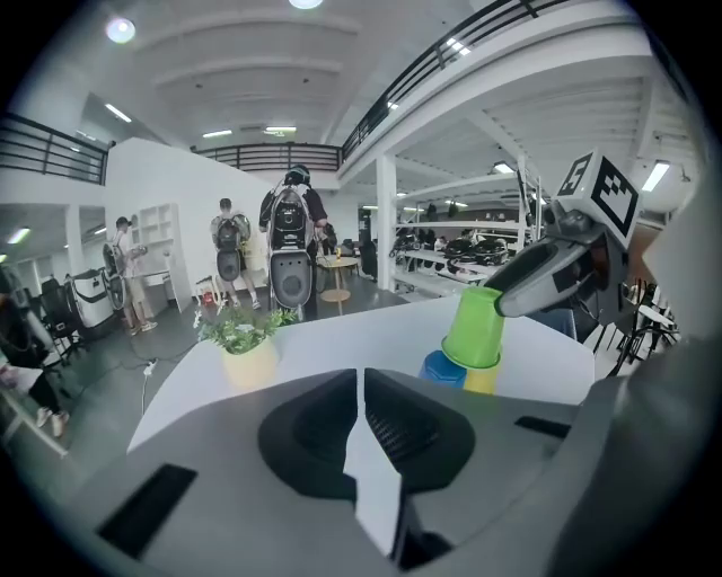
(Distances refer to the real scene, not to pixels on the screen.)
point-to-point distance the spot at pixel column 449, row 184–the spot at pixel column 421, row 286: 4.9 feet
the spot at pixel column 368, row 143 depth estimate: 9.2 feet
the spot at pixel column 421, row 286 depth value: 8.4 feet
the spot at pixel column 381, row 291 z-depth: 11.1 feet
